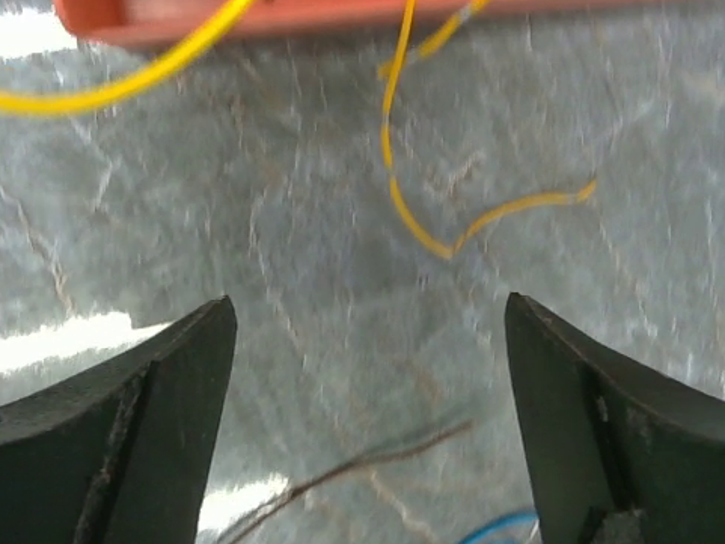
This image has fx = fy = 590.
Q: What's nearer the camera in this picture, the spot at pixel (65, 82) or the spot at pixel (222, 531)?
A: spot at pixel (65, 82)
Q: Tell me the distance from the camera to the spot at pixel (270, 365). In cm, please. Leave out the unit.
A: 19.2
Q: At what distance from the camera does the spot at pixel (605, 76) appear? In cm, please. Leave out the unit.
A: 19.2
